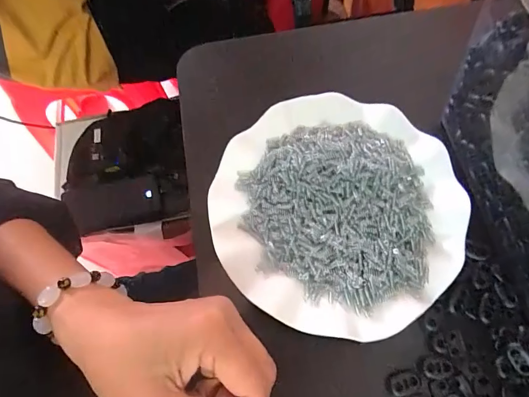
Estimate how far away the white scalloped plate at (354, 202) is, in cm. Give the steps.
Endpoints: (208, 217), (470, 217)
Real span: about 19.3 cm
Span in the image = 470 - 208 = 262 px
Focal length: about 370 px
Distance from the camera = focal length * real span / span in the image = 370 * 19.3 / 262 = 27.3 cm
